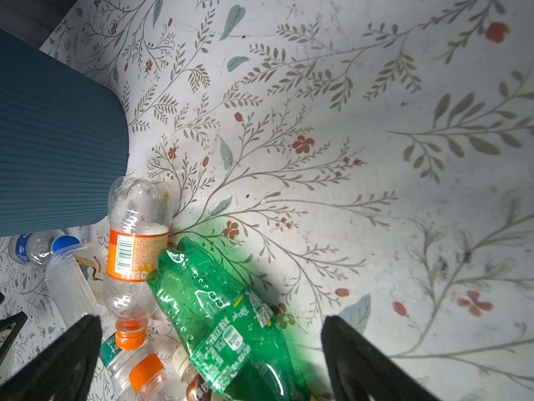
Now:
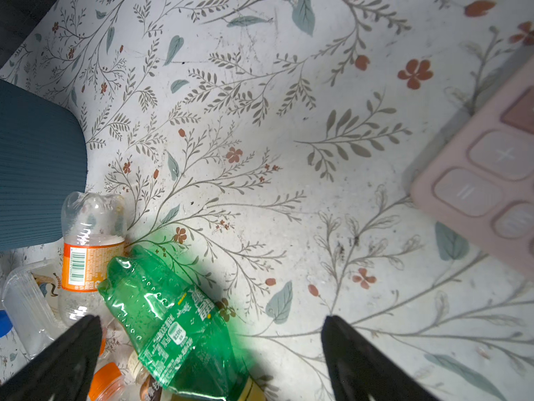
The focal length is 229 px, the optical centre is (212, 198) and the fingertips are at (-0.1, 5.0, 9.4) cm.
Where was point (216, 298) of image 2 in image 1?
[272, 301]
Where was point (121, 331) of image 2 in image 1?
[162, 322]
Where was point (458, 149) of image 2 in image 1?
out of view
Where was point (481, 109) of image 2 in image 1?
out of view
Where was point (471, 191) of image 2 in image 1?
out of view
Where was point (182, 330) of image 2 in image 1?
[238, 335]
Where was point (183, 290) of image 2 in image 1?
[240, 292]
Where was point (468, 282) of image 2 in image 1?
out of view
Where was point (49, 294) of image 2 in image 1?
[91, 277]
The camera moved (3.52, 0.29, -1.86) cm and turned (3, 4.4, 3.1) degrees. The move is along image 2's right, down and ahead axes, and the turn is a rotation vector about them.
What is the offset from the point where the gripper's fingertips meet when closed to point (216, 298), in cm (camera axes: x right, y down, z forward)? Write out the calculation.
In image 1: (272, 301)
Lens distortion: small
Corrected for the turn = (272, 301) rotated by (-3, -4.4, -3.1) degrees = (261, 311)
Parallax in x = 261 − 216 = 45 px
Pixels from centre = 261 − 212 = 49 px
Depth = (focal length × move right − pixels from centre × move ahead) / parallax = (229 × 3.52 − 49 × (-1.86)) / 45 = (806.08 − (-91.14)) / 45 = 897.22 / 45 = 19.9 cm
Right of the camera ≈ 0.4 cm
Down from the camera ≈ 8.1 cm
From the fingertips = (right, down, depth) − fingertips = (0.4, 8.1, 19.9) − (-0.1, 5.0, 9.4) = (0.5, 3.1, 10.5) cm
Between the fingers? no
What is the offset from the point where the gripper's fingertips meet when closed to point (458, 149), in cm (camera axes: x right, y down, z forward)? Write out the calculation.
In image 1: out of view, so can't triangulate
Depth ≈ 12.1 cm
Right of the camera ≈ 13.1 cm
Down from the camera ≈ -2.4 cm
From the fingertips = (right, down, depth) − fingertips = (13.1, -2.4, 12.1) − (-0.1, 5.0, 9.4) = (13.2, -7.4, 2.7) cm
Between the fingers? no
